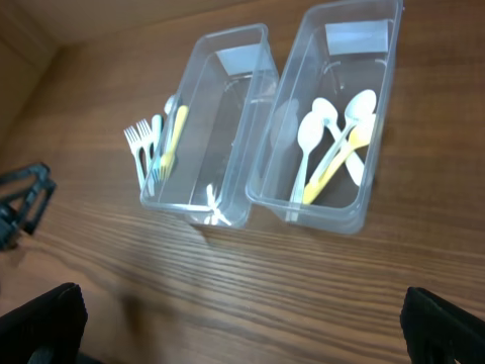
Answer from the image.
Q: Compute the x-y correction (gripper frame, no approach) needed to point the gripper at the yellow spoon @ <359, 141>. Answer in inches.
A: Right 6.1 inches, down 2.5 inches
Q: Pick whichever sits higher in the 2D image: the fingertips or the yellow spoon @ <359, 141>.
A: The yellow spoon @ <359, 141>
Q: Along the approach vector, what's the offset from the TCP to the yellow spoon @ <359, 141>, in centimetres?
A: 35.4 centimetres
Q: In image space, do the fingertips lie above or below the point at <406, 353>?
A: Above
